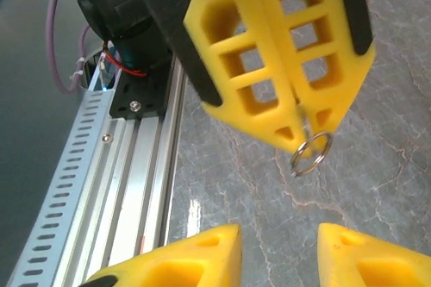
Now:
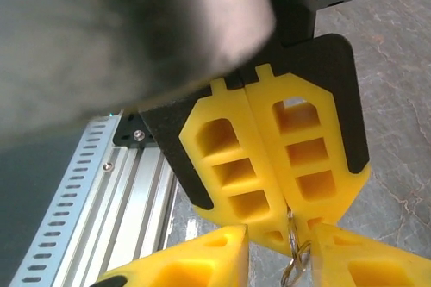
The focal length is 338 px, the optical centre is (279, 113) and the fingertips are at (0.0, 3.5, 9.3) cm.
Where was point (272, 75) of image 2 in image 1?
out of view
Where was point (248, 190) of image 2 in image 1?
[257, 81]
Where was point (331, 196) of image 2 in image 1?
[337, 84]
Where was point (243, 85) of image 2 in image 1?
out of view
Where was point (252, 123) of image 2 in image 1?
[256, 2]
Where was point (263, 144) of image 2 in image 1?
[268, 26]
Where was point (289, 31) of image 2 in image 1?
out of view
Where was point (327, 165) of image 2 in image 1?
[333, 46]
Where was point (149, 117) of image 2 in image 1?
[152, 2]
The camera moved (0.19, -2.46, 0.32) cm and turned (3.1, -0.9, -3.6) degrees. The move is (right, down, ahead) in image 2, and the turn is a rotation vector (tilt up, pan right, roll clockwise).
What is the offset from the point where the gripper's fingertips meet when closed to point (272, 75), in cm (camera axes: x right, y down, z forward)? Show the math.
In image 1: out of view, so can't triangulate
Depth ≈ 7.8 cm
Right of the camera = (x - centre x) × depth / focal length = (272 - 279) × 7.8 / 338 = -0.2 cm
Down from the camera = (y - centre y) × depth / focal length = (75 - 113) × 7.8 / 338 = -0.9 cm
From the fingertips = (right, down, depth) - fingertips = (-0.2, -0.9, 7.8) - (0.0, 3.5, 9.3) = (-0.2, -4.4, -1.5) cm
Between the fingers? no
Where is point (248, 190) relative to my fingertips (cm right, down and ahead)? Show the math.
In image 1: (257, 81)
Lens distortion: small
With the camera's turn undone = (257, 81) rotated by (-3.1, 0.9, 3.6) degrees = (264, 98)
Disparity in y = 98 - 190 = -92 px
Pixels from centre = 98 - 113 = -15 px
Depth = (focal length × move down - pixels from centre × move ahead) / disparity = (338 × (-2.46) - (-15) × 0.32) / (-92) = (-831.48 - (-4.8)) / (-92) = -826.68 / (-92) = 9.0 cm
Right of the camera = (x - centre x) × depth / focal length = (248 - 279) × 9.0 / 338 = -0.8 cm
Down from the camera = (y - centre y) × depth / focal length = (190 - 113) × 9.0 / 338 = 2.1 cm
From the fingertips = (right, down, depth) - fingertips = (-0.8, 2.1, 9.0) - (0.0, 3.5, 9.3) = (-0.8, -1.4, -0.3) cm
Between the fingers? maybe
